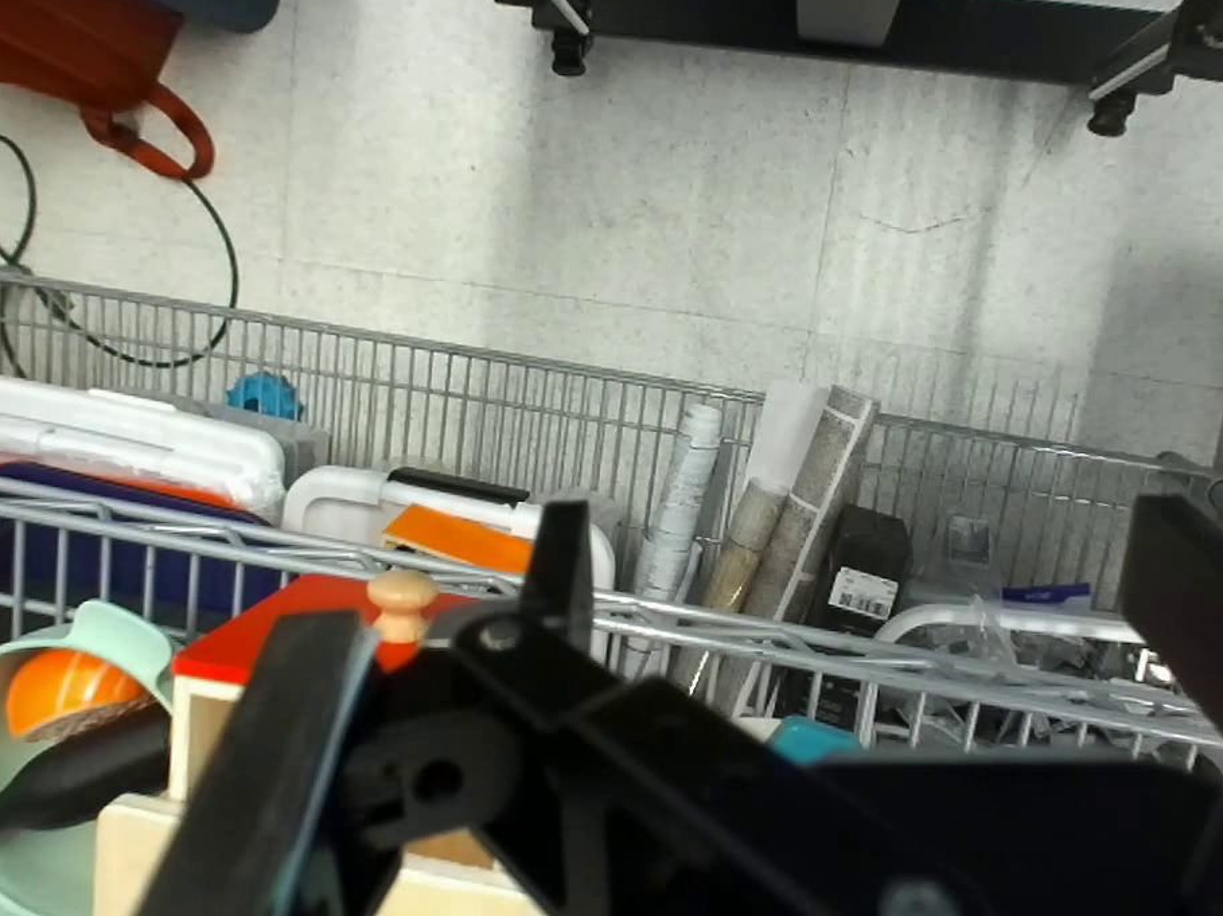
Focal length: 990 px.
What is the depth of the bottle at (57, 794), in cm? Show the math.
True size ≈ 3.0 cm
Edge pixels: (39, 753), (71, 824)
Size in the image = √((71 − 39)² + (824 − 753)²) = 78 px
Depth = focal length × true size / size in the image = 990 × 3.0 / 78 = 38.1 cm
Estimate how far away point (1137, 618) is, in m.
0.158
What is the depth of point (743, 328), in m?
1.081
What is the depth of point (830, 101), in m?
1.027
